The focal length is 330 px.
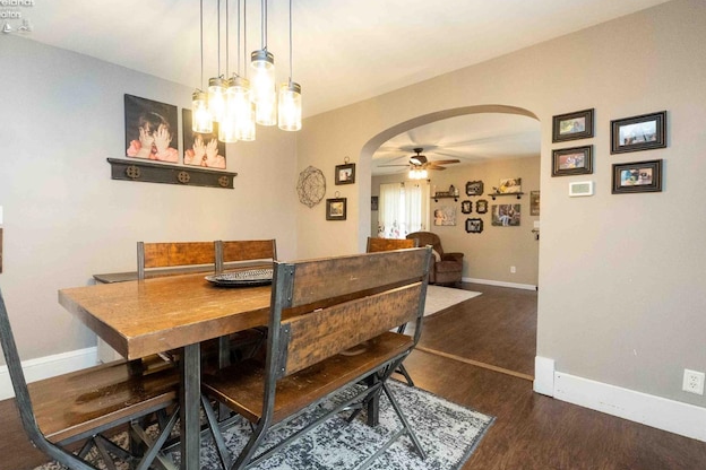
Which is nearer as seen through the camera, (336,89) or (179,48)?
(179,48)

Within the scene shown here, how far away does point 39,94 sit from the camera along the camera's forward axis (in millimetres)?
2185

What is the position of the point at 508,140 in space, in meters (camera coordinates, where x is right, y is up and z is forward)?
(2.17, 1.31, 4.66)

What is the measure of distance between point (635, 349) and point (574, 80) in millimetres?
1617

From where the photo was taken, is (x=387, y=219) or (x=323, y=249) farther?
(x=387, y=219)

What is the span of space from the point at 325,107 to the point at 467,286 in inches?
163

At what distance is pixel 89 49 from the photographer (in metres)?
2.27

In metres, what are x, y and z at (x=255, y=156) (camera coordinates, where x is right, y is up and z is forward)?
(-0.98, 0.78, 3.34)

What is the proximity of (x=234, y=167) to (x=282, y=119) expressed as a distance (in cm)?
178

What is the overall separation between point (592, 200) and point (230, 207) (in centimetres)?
283

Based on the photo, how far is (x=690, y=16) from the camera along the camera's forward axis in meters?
1.72

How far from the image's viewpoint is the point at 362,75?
8.74 feet

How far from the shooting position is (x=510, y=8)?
1.84m

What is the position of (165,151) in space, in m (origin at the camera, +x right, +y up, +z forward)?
(-1.52, 0.68, 2.72)

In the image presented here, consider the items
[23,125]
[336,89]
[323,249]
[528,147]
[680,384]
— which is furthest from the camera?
[528,147]

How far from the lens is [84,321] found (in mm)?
1052

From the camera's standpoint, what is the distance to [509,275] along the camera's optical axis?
235 inches

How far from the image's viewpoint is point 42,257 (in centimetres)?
221

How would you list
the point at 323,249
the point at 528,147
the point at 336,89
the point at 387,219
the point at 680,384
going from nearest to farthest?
the point at 680,384, the point at 336,89, the point at 323,249, the point at 528,147, the point at 387,219

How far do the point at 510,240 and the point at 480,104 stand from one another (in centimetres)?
414

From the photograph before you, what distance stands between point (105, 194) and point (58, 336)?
3.39ft

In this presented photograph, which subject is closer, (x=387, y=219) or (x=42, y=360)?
(x=42, y=360)

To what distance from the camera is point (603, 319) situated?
1.96 metres
